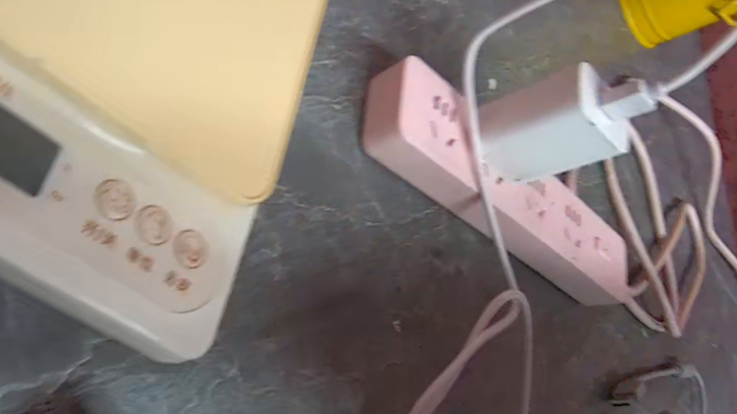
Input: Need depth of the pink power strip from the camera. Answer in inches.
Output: 14.4
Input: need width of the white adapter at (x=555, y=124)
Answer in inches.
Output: 1.8
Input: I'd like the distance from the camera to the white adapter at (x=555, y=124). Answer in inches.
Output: 11.5
